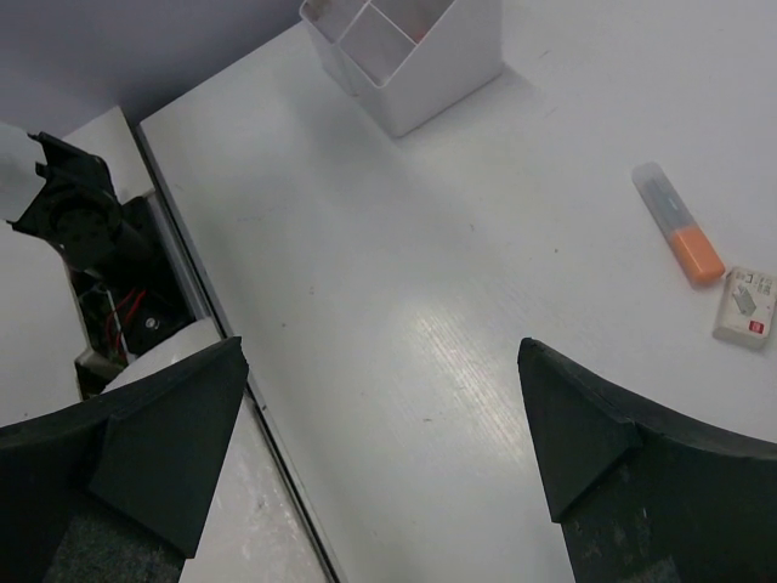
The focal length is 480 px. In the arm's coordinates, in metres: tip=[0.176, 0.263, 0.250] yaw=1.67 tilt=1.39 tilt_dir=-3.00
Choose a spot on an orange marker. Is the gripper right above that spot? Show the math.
Orange marker: pixel (695, 252)
Spot straight below the gripper: (469, 467)
Gap right in the picture ≈ 0.184 m
Gap up in the picture ≈ 0.144 m
Picture right, in the arm's axes = (cos(yaw), sin(yaw)) = (cos(1.67), sin(1.67)) = (-0.099, 0.995)
Picture up, in the arm's axes = (-sin(yaw), cos(yaw)) = (-0.995, -0.099)
Move = gap right · picture right + gap up · picture up = 0.184 · (-0.099, 0.995) + 0.144 · (-0.995, -0.099) = (-0.161, 0.169) m
New position = tip + move = (0.176, 0.263) + (-0.161, 0.169) = (0.015, 0.432) m
Distance to move = √((-0.161)² + 0.169²) = 0.233 m
Lined up (within 0.02 m)? 0.233 ≥ 0.02, so no
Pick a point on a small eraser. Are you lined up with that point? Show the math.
Small eraser: pixel (743, 322)
Spot straight below the gripper: (469, 467)
Gap right in the picture ≈ 0.199 m
Gap up in the picture ≈ 0.085 m
Picture right, in the arm's axes = (cos(yaw), sin(yaw)) = (cos(1.67), sin(1.67)) = (-0.099, 0.995)
Picture up, in the arm's axes = (-sin(yaw), cos(yaw)) = (-0.995, -0.099)
Move = gap right · picture right + gap up · picture up = 0.199 · (-0.099, 0.995) + 0.085 · (-0.995, -0.099) = (-0.104, 0.190) m
New position = tip + move = (0.176, 0.263) + (-0.104, 0.190) = (0.072, 0.453) m
Distance to move = √((-0.104)² + 0.190²) = 0.217 m
Lined up (within 0.02 m)? 0.217 ≥ 0.02, so no
